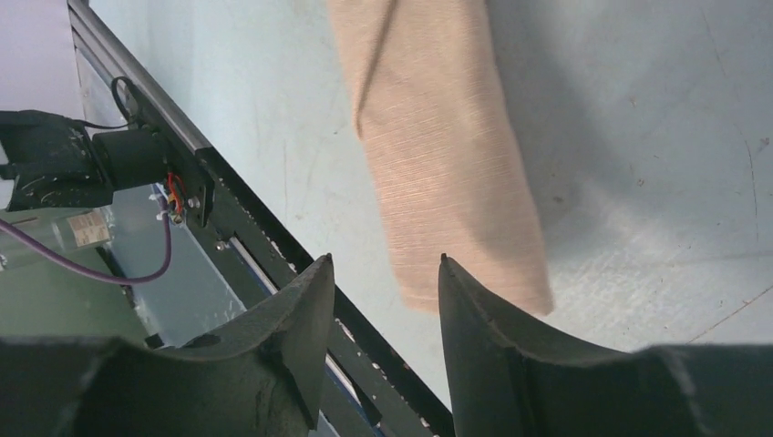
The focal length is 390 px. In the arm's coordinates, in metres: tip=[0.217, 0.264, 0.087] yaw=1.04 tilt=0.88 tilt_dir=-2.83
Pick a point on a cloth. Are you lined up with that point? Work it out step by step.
Cloth: at (433, 129)
Going straight down, the gripper lands at: (451, 230)
Error right in the picture: about -0.014 m
Error up in the picture: about 0.044 m
Picture right, in the arm's axes = (cos(yaw), sin(yaw)) = (cos(1.04), sin(1.04)) = (0.506, 0.862)
Picture up, in the arm's axes = (-sin(yaw), cos(yaw)) = (-0.862, 0.506)
Move = error right * picture right + error up * picture up = -0.014 * (0.506, 0.862) + 0.044 * (-0.862, 0.506) = (-0.045, 0.010) m
Goal = tip + move = (0.217, 0.264) + (-0.045, 0.010) = (0.172, 0.274) m
Distance to move = sqrt((-0.045)^2 + 0.010^2) = 0.046 m
Lined up (within 0.02 m)? 0.046 >= 0.02, so no
